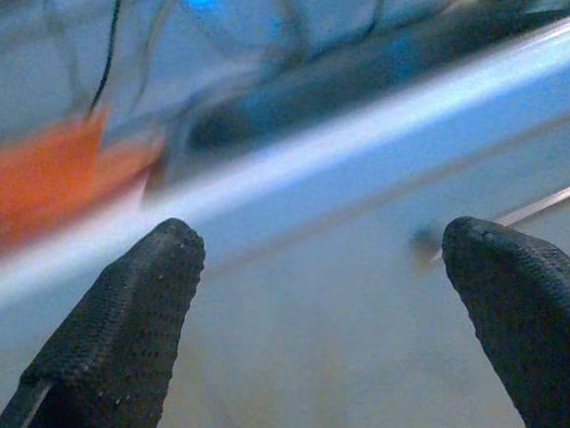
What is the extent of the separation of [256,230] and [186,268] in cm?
15.5

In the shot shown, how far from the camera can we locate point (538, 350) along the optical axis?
6.8cm

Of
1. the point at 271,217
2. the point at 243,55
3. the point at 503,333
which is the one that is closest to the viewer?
the point at 503,333

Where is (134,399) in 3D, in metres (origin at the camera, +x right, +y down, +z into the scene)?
(-0.025, 0.031, 0.067)

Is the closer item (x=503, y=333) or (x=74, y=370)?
(x=74, y=370)

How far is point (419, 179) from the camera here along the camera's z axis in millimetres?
263

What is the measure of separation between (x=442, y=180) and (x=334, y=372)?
18.3 centimetres

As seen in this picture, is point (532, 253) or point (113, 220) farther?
point (113, 220)

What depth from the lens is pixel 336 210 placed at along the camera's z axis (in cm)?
25.7

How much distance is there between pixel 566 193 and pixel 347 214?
175mm

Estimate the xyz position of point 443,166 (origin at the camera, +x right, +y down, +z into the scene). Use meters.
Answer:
(0.105, -0.032, 0.262)

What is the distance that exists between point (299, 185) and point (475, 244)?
164mm

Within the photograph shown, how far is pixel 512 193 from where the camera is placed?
29.3 cm

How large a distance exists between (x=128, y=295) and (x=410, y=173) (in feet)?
0.73

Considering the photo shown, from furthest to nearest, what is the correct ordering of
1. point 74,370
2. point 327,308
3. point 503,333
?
point 327,308
point 503,333
point 74,370

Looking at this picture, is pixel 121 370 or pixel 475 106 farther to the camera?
pixel 475 106

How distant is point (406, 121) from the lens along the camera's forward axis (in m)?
0.26

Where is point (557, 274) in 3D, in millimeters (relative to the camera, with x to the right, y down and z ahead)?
(46, 10, 67)

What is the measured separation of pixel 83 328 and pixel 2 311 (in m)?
0.23

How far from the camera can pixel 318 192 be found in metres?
0.25

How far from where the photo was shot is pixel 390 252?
291 mm

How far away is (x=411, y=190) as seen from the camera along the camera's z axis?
267 mm

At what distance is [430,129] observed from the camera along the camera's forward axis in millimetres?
251
